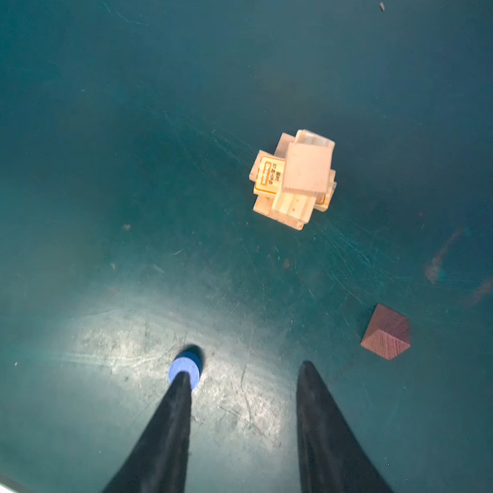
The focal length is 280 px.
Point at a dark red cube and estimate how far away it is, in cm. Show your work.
Pixel: (385, 332)
Edge pixels: (379, 356), (399, 313)
Span in the image = sqrt((399 - 379)^2 + (356 - 313)^2) = 47 px
Physical span: about 4.1 cm
Depth = focal length * physical span / span in the image = 280 * 4.1 / 47 = 24.4 cm
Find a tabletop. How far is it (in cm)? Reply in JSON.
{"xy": [48, 214], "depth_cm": 29.2}
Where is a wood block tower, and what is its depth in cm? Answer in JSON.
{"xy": [297, 177], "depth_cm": 18.3}
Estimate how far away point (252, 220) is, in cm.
27.6
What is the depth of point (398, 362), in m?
0.255
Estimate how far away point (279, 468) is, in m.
0.255
